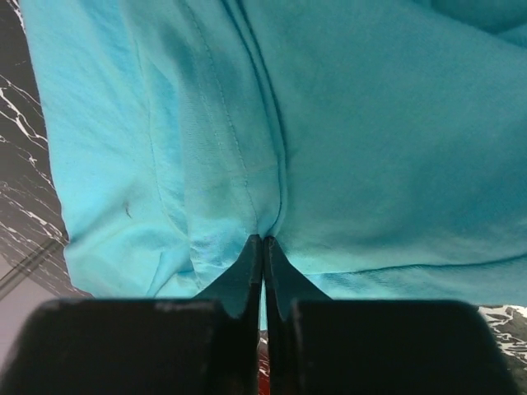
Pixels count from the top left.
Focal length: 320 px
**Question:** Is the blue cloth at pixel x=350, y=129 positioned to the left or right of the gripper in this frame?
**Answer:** Right

